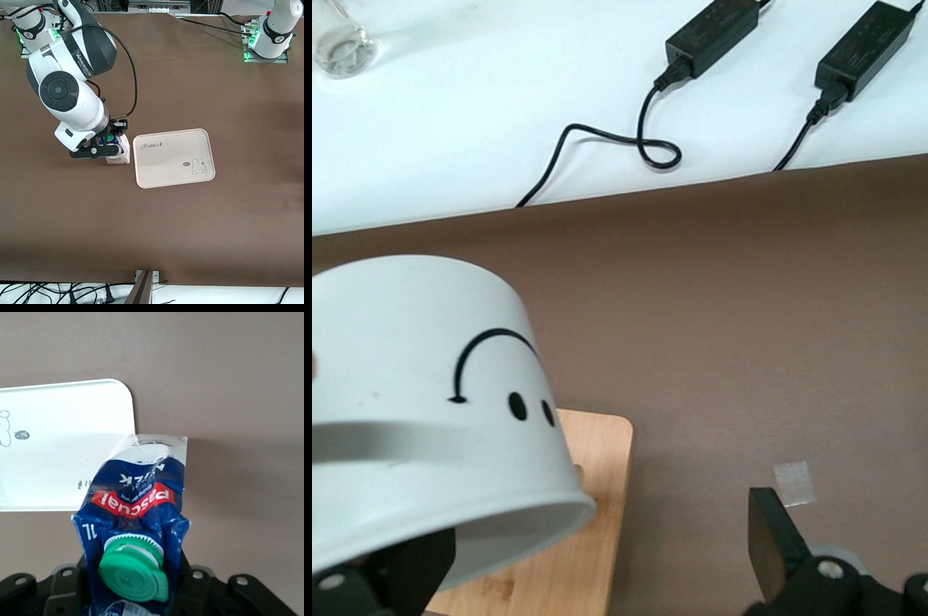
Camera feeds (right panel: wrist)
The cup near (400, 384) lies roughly 7.6 centimeters from the fingertips.
